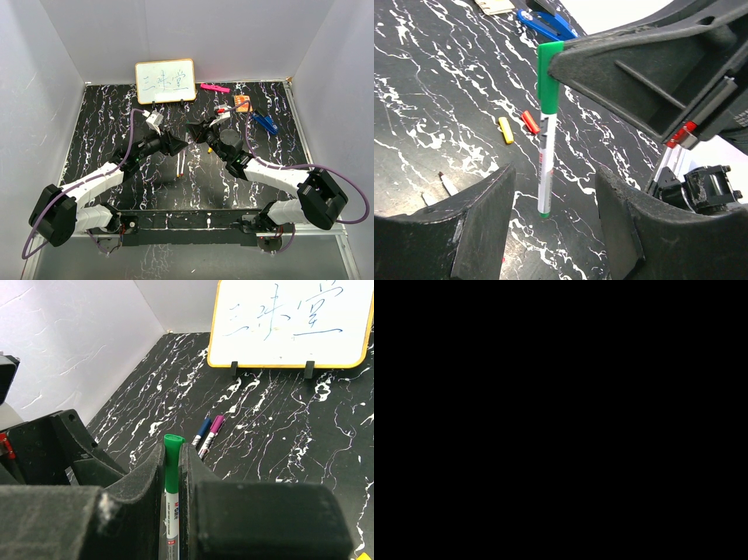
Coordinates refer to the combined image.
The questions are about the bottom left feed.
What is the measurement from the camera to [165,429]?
1.679 ft

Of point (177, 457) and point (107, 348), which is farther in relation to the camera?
point (107, 348)

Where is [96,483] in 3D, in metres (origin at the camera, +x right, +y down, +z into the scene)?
(-0.081, 0.055, 0.204)

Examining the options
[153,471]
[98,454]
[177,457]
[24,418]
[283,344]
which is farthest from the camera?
[24,418]

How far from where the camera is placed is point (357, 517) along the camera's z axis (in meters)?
0.268

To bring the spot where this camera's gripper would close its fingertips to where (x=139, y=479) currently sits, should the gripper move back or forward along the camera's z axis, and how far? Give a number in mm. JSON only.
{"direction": "back", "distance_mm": 64}

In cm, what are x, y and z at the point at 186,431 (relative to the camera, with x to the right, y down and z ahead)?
(-0.3, 1.9, 48.0)

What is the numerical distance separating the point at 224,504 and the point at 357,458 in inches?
13.98

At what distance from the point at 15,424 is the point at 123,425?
413 mm

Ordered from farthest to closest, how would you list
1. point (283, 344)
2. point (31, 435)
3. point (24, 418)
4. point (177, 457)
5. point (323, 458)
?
point (24, 418)
point (283, 344)
point (323, 458)
point (31, 435)
point (177, 457)

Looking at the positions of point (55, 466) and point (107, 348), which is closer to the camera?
point (55, 466)

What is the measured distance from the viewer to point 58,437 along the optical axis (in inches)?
7.92

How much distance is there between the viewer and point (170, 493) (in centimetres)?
15.6

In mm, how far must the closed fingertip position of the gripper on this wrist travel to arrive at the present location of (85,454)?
95

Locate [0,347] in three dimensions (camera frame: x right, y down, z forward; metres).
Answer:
(-0.433, -0.174, 0.528)

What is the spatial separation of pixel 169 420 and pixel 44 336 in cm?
39.6

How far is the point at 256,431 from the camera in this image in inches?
15.86

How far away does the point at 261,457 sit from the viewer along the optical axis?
370mm

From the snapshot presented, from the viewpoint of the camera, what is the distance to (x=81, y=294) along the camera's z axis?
0.622 meters

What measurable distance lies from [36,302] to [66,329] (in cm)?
8.5

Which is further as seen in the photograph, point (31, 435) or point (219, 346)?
point (219, 346)

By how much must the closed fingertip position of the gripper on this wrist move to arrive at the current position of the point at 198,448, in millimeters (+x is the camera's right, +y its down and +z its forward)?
(30, 33, 287)

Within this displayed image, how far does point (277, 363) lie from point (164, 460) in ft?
1.275

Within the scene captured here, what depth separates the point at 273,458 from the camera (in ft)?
1.177

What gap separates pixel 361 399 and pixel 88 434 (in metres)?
0.390

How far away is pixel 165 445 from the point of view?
14.2 centimetres

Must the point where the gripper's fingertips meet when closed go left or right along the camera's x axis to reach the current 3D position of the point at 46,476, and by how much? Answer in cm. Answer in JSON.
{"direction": "left", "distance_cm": 10.6}
